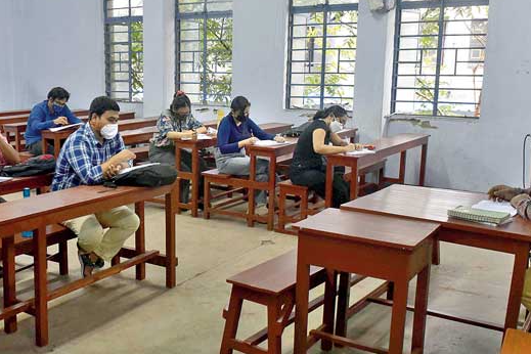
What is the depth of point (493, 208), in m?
3.290
